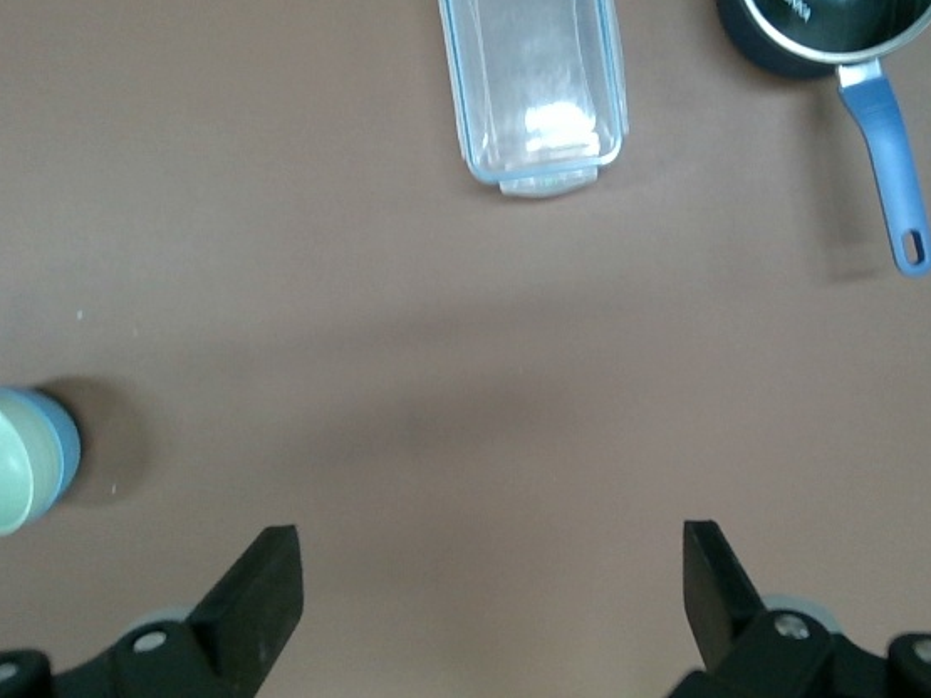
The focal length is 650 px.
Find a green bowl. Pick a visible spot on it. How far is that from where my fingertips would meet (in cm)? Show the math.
Where the fingertips would meet: at (493, 534), depth ≈ 16.4 cm
Green bowl: at (7, 472), depth ≈ 57.5 cm
Ahead = object depth - fingertip depth = 57.5 - 16.4 = 41.1 cm
Right of the fingertips ≈ -46.1 cm
Down from the fingertips ≈ 9.6 cm
Straight-line distance = √(ahead² + right² + down²) = √(41.1² + (-46.1)² + 9.6²) = 62.5 cm
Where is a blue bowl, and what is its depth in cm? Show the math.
Location: (62, 438)
Opposite edges: (37, 391), (37, 517)
Size in pixels = 517 - 391 = 126 px
Real size ≈ 11.5 cm
Depth = focal length · real size / size in pixels = 650 · 11.5 / 126 = 59.3 cm
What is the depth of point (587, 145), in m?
0.539
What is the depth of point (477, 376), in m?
0.628
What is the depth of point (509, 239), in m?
0.611
